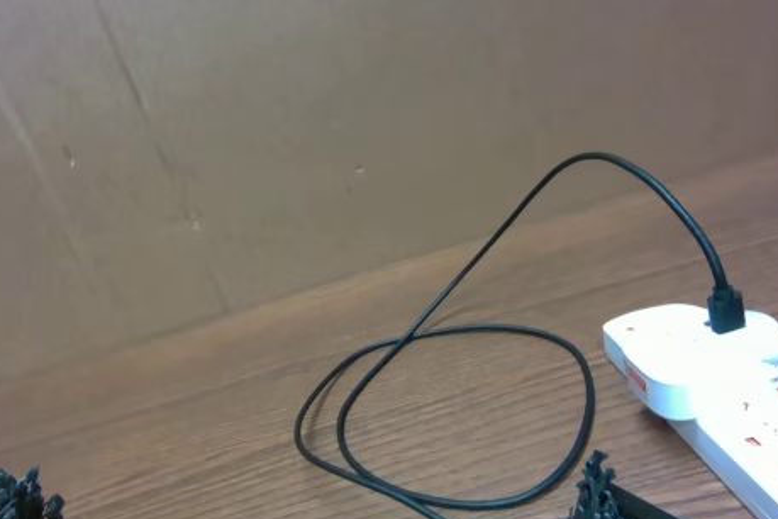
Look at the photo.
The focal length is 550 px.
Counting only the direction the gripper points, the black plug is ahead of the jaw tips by 6.8 inches.
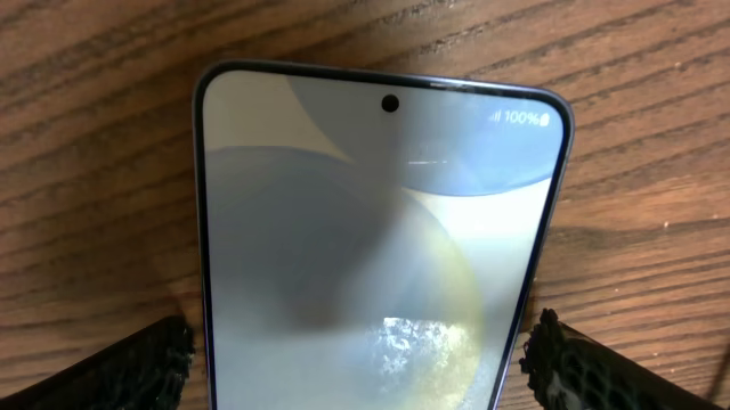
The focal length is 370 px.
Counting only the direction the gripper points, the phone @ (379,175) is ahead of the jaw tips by 0.3 inches.
